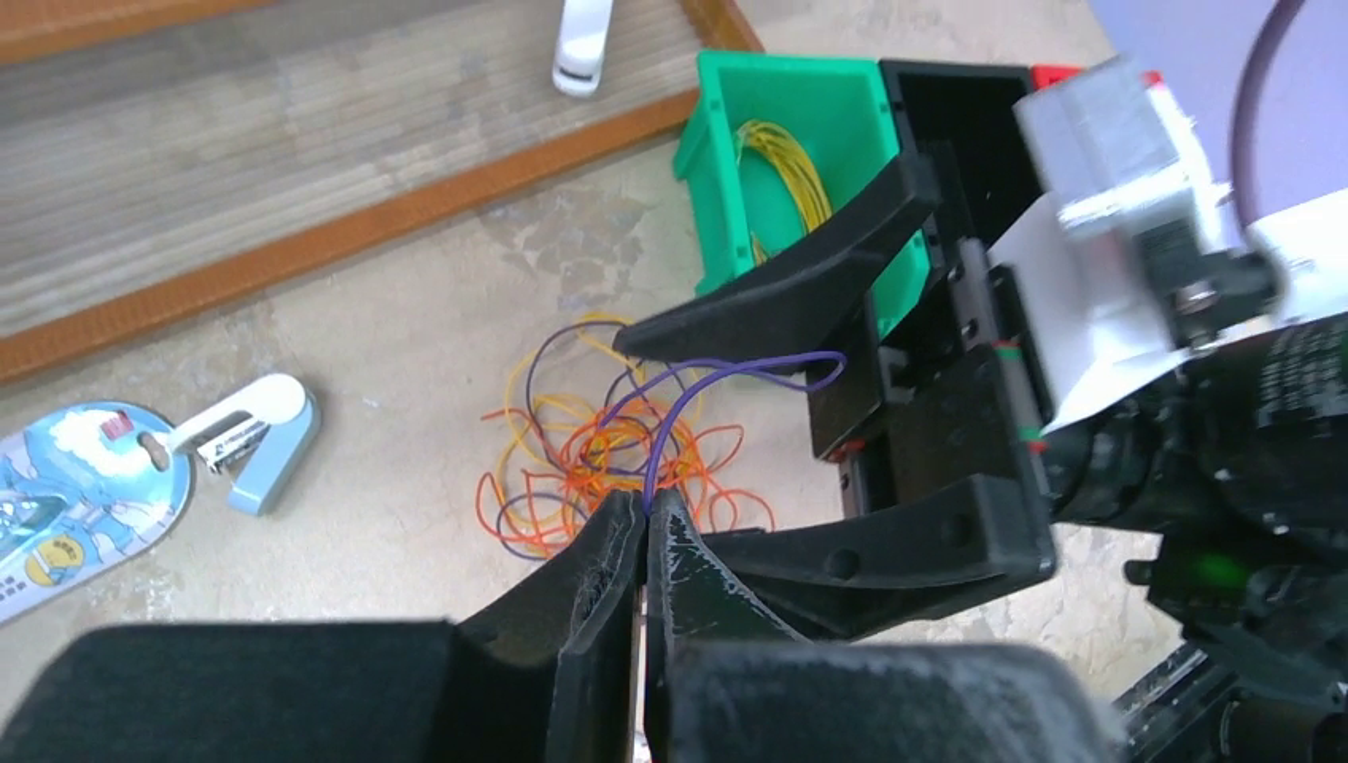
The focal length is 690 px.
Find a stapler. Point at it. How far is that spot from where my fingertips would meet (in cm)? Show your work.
Where the fingertips would meet: at (648, 503), depth ≈ 14.8 cm
Stapler: at (259, 425), depth ≈ 33.7 cm
Forward = object depth - fingertip depth = 33.7 - 14.8 = 18.9 cm
Right of the fingertips ≈ -20.3 cm
Down from the fingertips ≈ -0.6 cm
Straight-line distance = √(forward² + right² + down²) = √(18.9² + (-20.3)² + (-0.6)²) = 27.7 cm
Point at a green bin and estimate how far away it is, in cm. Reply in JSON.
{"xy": [821, 96], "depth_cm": 43.6}
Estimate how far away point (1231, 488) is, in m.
0.179
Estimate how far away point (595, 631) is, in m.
0.070
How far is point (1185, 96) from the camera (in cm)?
60.8
